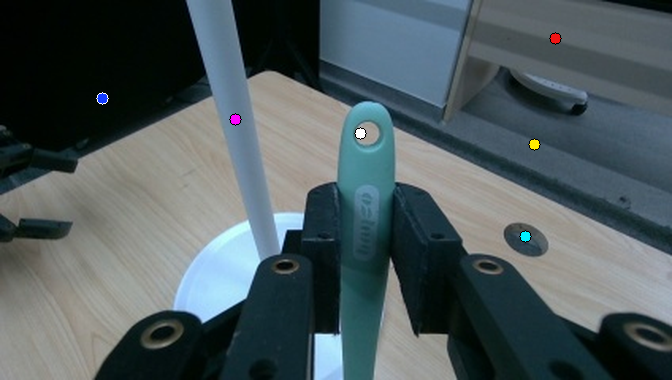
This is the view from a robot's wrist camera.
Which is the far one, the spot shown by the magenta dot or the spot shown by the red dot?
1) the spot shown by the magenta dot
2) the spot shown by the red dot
2
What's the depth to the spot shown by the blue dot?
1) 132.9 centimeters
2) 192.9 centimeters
1
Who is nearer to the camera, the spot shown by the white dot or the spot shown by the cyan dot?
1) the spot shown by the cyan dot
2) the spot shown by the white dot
1
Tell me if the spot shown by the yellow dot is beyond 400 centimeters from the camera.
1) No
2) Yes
1
